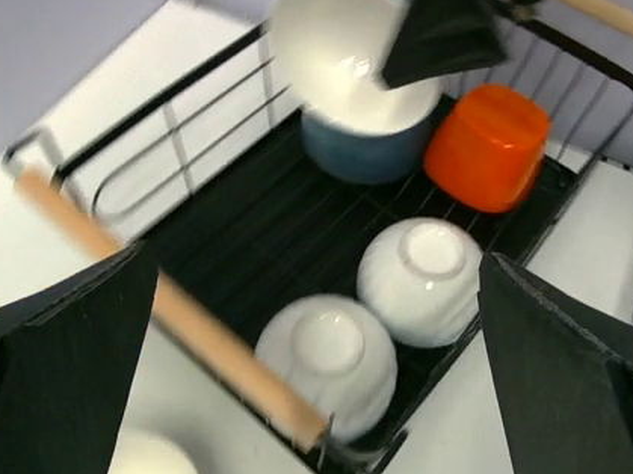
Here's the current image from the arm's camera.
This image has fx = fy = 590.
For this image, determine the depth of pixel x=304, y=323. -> 457 mm.
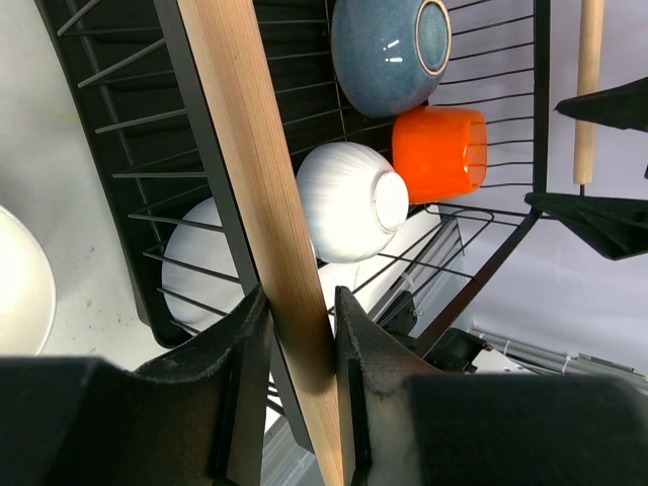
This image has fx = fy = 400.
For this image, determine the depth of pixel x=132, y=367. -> 327 mm.
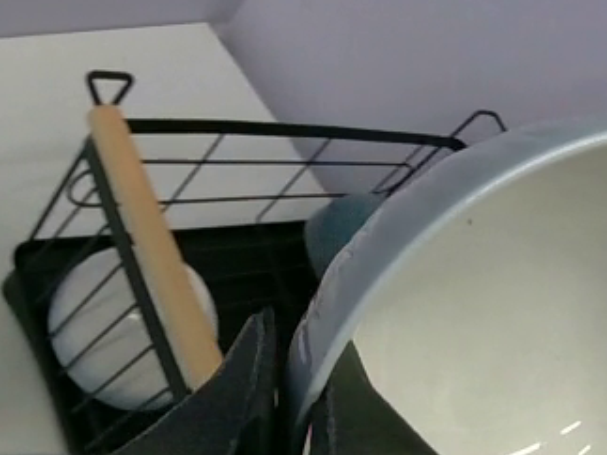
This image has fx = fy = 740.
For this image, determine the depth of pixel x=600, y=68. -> 695 mm.
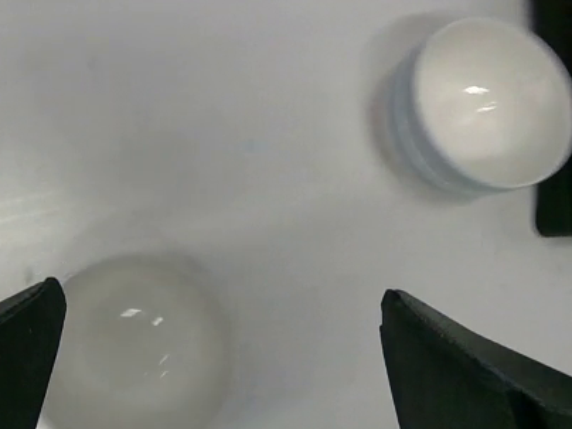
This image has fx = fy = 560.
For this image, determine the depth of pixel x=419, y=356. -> 118 mm.
